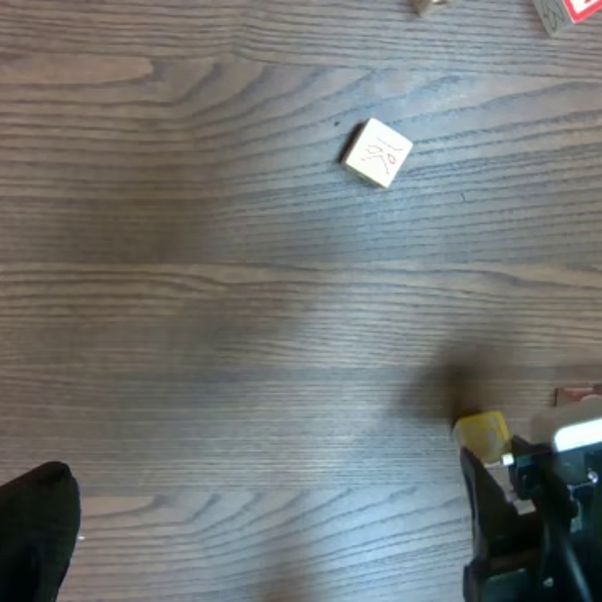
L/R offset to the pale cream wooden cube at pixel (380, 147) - Right: 0.6 inches
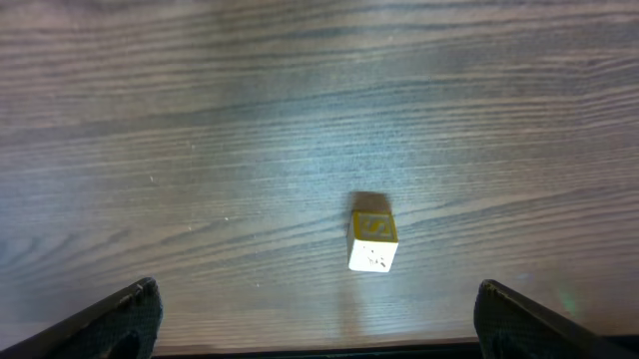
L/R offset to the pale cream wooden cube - Right: 1.5 inches
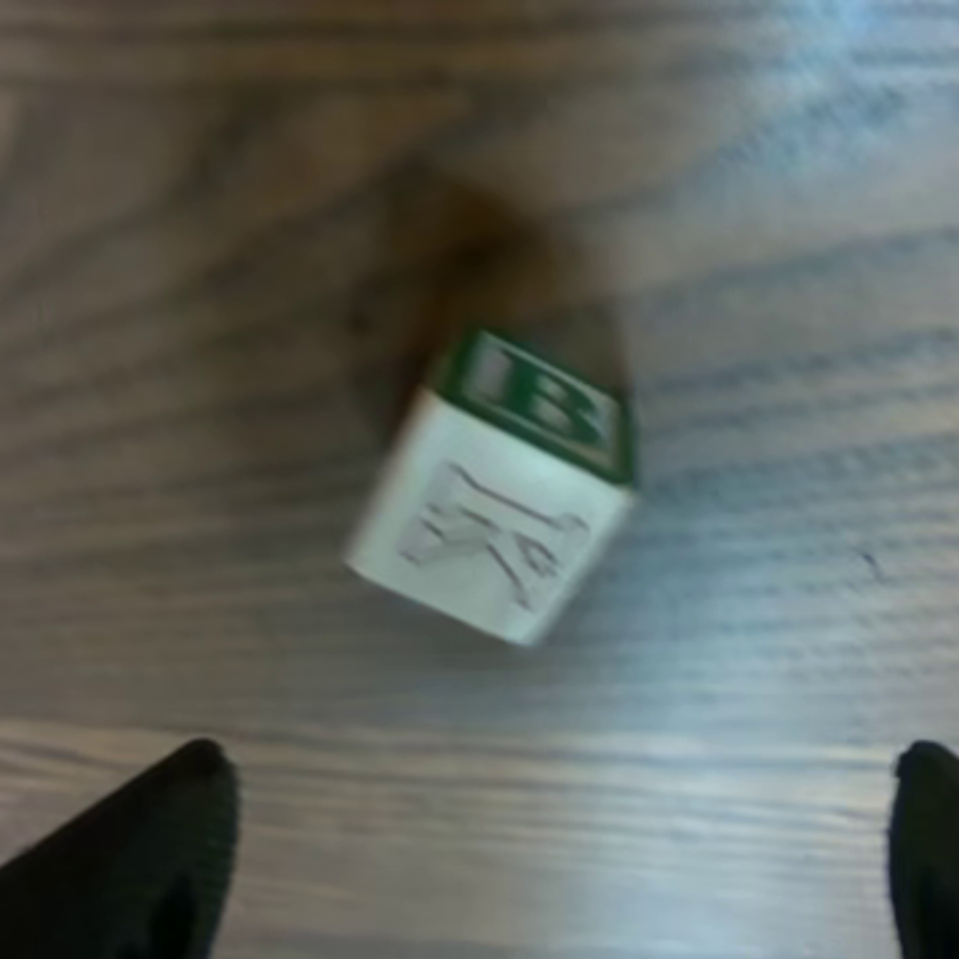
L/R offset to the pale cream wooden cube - Left: 0.2 inches
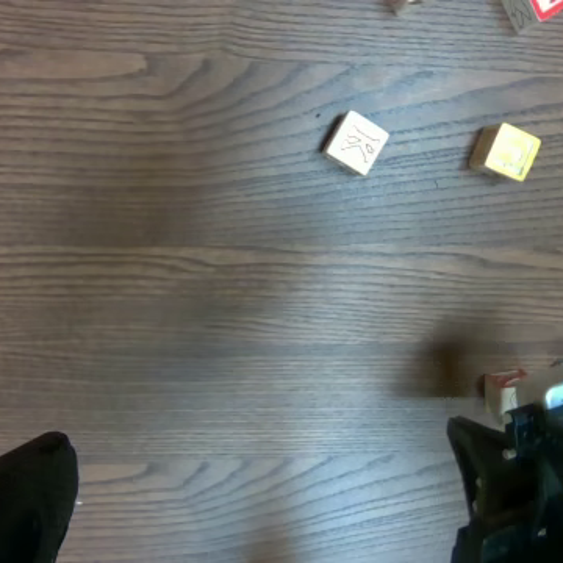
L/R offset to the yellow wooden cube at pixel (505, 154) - Right: 4.3 inches
